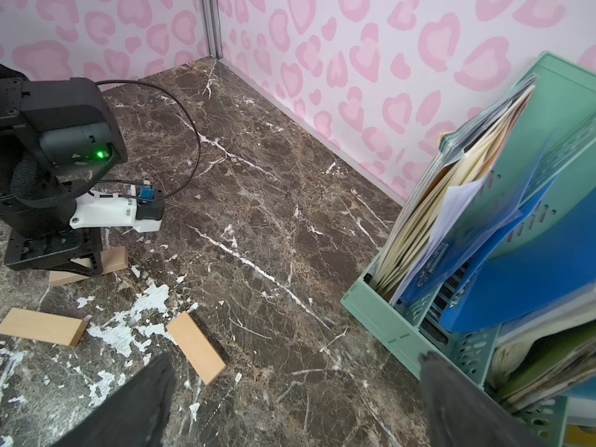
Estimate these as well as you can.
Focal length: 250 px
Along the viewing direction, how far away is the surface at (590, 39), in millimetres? 273 mm.
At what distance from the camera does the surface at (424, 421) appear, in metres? 0.326 m.
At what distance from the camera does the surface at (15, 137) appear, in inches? 7.8 in.
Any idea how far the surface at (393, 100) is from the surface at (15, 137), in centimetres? 49.3 cm.
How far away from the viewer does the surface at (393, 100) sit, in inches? 17.8 in.
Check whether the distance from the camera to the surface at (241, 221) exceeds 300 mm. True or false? True.
